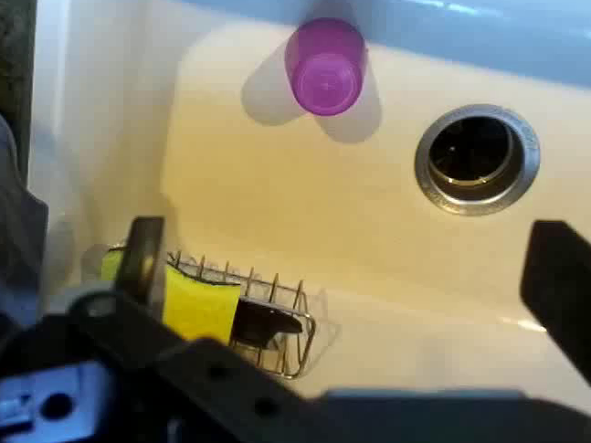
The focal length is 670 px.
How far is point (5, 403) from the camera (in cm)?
10.5
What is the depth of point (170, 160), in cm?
68.2
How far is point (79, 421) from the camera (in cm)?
11.6
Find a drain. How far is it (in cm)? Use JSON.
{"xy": [477, 158], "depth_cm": 65.4}
